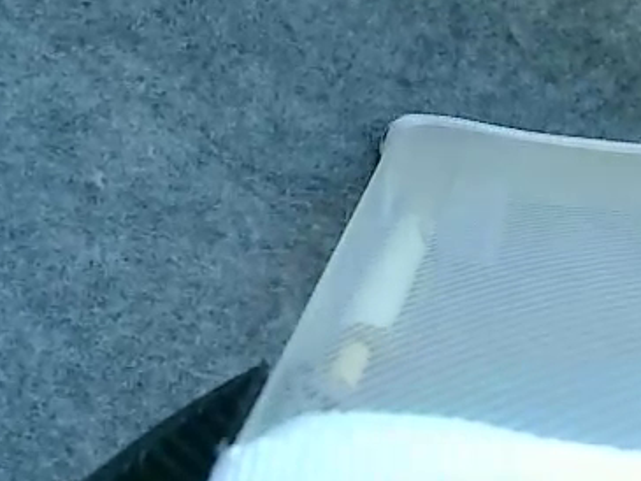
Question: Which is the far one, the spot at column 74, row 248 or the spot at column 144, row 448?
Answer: the spot at column 74, row 248

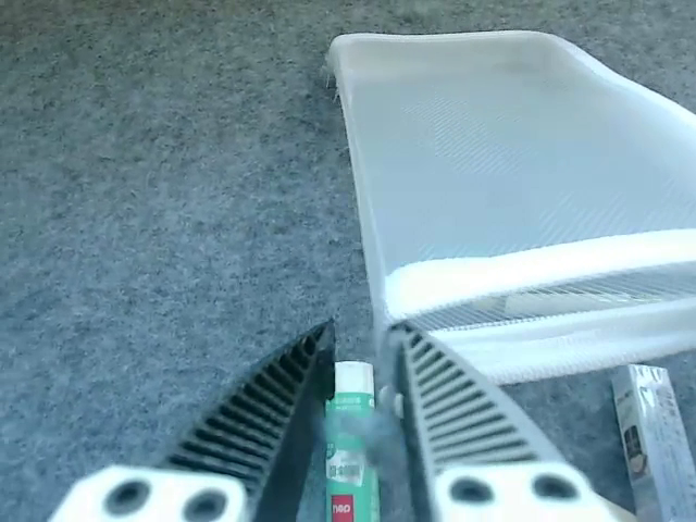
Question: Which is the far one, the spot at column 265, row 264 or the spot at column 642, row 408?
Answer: the spot at column 265, row 264

